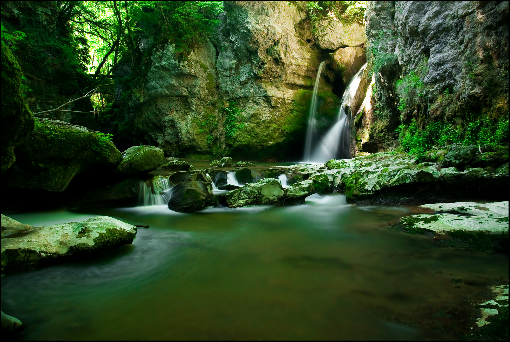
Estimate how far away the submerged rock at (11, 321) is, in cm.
187.3
